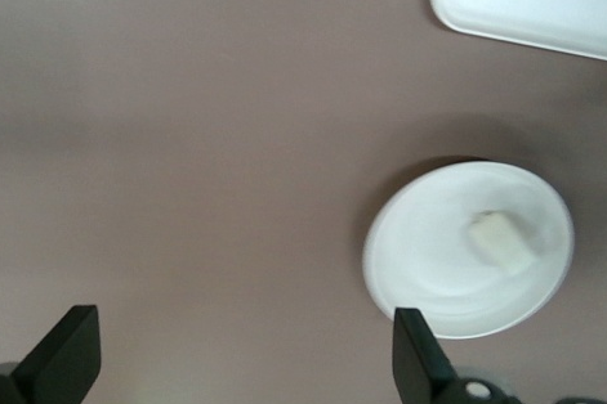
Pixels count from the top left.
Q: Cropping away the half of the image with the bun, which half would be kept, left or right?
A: left
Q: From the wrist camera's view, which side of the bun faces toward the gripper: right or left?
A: left
